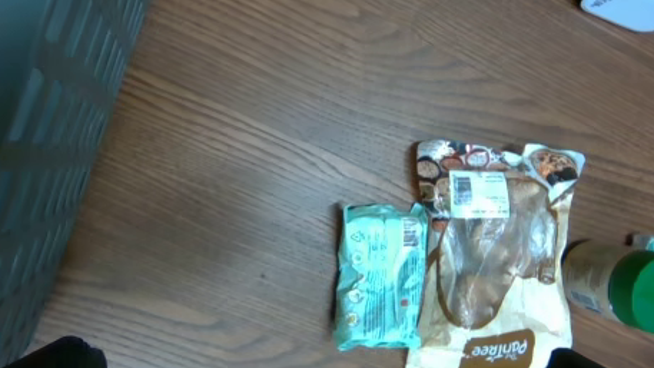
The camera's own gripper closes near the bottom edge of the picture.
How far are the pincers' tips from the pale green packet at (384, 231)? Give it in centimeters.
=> It measures 29.2 cm.
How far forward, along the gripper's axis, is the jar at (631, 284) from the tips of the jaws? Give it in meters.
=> 0.230 m more.
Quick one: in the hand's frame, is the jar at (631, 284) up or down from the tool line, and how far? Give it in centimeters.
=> Move 14.7 cm down.
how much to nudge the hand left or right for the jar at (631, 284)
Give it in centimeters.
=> Estimate: 24.7 cm right.
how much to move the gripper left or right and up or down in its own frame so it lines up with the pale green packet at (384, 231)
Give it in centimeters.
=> It's 5.2 cm right and 11.7 cm down.
